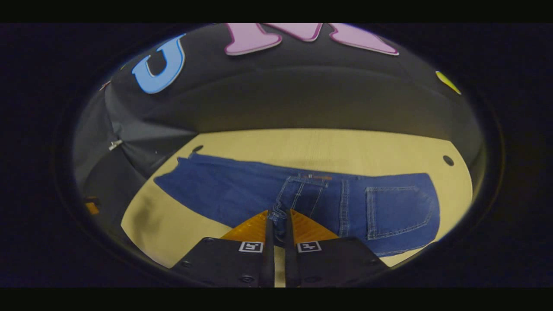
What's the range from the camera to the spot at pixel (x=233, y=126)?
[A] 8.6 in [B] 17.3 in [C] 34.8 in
[B] 17.3 in
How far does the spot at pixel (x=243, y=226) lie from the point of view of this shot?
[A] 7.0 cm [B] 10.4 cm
[B] 10.4 cm
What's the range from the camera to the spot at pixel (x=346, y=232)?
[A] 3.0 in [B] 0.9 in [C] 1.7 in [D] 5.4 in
[D] 5.4 in
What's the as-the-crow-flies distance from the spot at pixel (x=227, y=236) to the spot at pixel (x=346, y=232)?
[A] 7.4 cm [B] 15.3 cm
[B] 15.3 cm
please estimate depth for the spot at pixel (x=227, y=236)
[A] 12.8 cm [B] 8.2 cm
[B] 8.2 cm
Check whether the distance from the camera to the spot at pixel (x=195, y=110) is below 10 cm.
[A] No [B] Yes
[A] No
